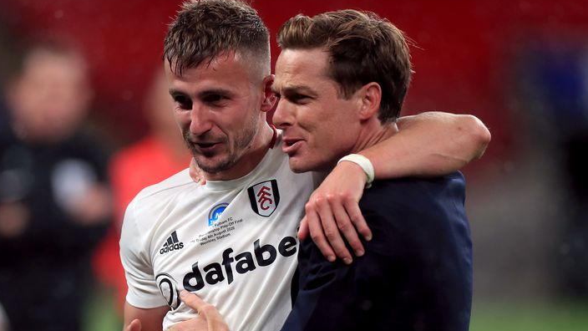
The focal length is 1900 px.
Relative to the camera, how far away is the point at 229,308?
17.8 feet

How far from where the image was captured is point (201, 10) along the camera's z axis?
18.7ft

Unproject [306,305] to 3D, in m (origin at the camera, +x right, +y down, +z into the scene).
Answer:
(0.03, 0.35, 4.74)

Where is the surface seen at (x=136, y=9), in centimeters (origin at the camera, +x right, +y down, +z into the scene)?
(-142, -140, 1711)

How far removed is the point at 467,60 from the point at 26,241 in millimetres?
7284

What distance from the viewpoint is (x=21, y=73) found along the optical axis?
14.8 m

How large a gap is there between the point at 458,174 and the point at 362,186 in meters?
0.73

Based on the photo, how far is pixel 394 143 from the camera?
5.16 meters

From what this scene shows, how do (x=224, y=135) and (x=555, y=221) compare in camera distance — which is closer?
(x=224, y=135)

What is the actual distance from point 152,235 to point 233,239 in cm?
35

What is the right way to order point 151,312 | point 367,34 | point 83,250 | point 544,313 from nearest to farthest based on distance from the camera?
point 367,34
point 151,312
point 83,250
point 544,313

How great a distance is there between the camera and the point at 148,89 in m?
17.3

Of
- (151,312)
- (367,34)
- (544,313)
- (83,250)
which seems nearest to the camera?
(367,34)

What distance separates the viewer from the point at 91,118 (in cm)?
1648

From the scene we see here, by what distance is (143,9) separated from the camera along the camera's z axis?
1708 centimetres

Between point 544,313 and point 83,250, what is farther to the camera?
point 544,313

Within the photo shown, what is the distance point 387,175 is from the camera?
4922mm

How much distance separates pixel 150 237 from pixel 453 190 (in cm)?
107

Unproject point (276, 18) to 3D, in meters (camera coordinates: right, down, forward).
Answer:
(-0.15, -1.28, 16.63)

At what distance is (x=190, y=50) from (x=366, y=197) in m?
0.90

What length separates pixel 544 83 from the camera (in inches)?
685

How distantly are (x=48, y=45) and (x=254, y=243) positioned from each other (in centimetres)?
1140

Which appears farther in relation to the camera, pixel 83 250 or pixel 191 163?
pixel 83 250
